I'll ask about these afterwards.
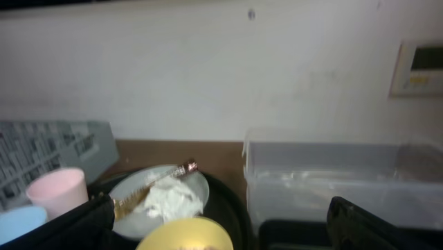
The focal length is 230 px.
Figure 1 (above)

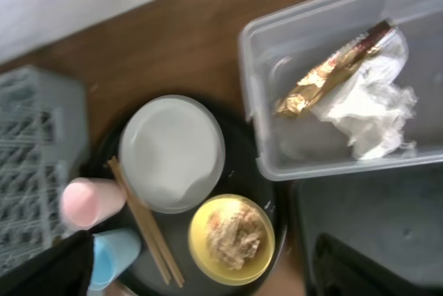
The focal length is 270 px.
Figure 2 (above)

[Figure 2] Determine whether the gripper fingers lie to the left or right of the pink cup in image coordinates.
right
